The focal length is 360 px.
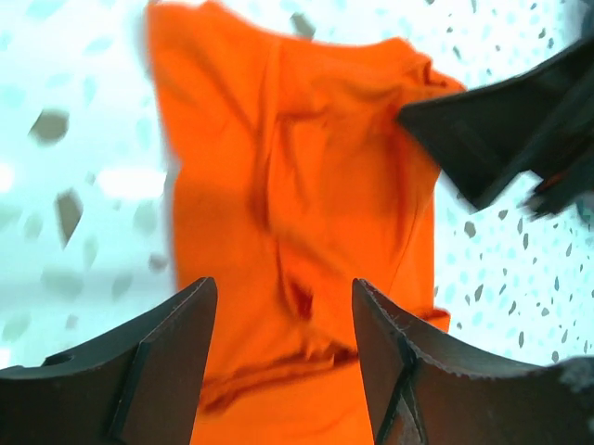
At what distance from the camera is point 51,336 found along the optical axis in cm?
18.5

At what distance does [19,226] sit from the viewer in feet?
0.578

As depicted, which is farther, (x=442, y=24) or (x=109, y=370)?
(x=442, y=24)

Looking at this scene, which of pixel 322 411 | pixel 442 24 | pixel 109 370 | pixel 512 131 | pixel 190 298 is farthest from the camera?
pixel 442 24

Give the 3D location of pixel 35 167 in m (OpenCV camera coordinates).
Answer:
(-0.133, -0.029, 0.179)

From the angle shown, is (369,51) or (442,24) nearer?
(369,51)

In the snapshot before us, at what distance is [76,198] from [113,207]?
0.059 ft

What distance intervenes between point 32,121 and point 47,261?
0.231ft

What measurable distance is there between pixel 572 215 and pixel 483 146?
413 millimetres

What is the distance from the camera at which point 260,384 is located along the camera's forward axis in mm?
237

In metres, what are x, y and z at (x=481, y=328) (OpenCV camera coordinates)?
(0.193, 0.112, 0.388)

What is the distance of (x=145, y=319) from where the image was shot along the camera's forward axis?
3.83 inches

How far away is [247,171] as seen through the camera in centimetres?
22.1

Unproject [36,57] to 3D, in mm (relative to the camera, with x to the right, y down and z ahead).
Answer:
(-132, -83, 177)

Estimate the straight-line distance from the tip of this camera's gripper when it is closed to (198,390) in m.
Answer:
0.050

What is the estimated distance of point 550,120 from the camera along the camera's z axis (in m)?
0.158

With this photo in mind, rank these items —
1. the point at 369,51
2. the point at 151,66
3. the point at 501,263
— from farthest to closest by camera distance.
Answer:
1. the point at 501,263
2. the point at 369,51
3. the point at 151,66

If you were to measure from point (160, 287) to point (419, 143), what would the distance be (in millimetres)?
174

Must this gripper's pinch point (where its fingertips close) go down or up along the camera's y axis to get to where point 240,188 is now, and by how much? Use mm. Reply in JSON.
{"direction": "up", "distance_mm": 47}

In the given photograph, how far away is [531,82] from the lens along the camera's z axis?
16.0 cm

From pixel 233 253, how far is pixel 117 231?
0.067 metres

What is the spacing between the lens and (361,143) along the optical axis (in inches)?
10.84

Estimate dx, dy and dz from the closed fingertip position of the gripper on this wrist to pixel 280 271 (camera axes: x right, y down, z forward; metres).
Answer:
(-0.007, 0.006, 0.095)

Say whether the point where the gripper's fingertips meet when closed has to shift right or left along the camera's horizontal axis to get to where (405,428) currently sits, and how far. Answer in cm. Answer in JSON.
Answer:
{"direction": "right", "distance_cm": 3.0}

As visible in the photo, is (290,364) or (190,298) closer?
(190,298)

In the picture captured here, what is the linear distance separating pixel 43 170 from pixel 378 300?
17.6 cm

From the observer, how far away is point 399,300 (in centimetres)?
30.3
